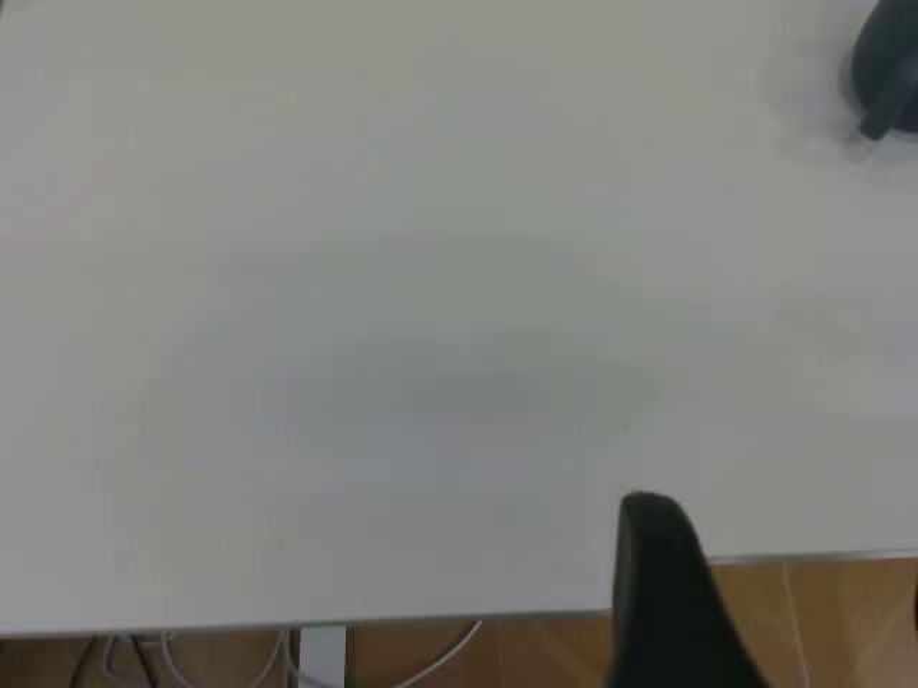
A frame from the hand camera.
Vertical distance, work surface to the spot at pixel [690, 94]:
0 millimetres
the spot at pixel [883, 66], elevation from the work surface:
54 millimetres
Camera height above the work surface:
453 millimetres
